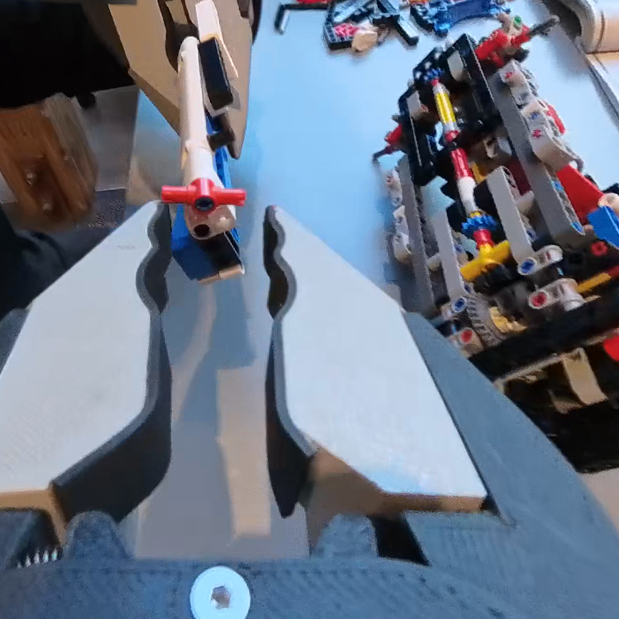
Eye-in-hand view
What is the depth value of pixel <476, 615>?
approximately 5.6 cm
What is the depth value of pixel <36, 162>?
approximately 108.1 cm
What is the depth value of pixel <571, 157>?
approximately 22.1 cm
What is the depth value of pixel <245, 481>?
approximately 23.7 cm
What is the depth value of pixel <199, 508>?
approximately 22.9 cm
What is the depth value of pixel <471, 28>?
approximately 46.5 cm
